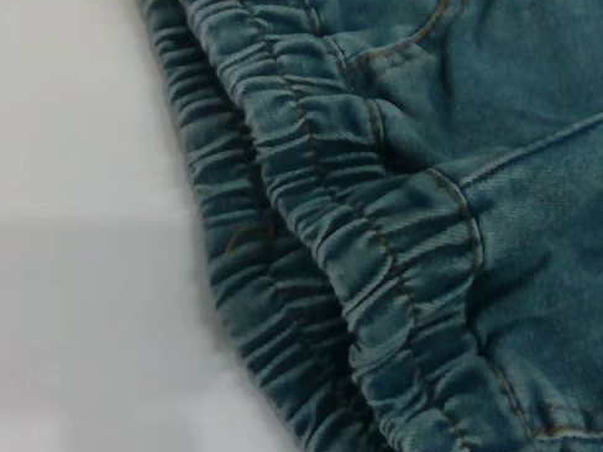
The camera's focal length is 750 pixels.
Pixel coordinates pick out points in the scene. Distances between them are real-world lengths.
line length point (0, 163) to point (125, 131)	4 centimetres
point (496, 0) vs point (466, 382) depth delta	8 centimetres
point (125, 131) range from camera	23 centimetres
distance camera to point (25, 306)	20 centimetres
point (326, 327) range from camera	21 centimetres
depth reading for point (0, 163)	22 centimetres
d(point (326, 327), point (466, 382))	4 centimetres
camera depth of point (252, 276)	22 centimetres
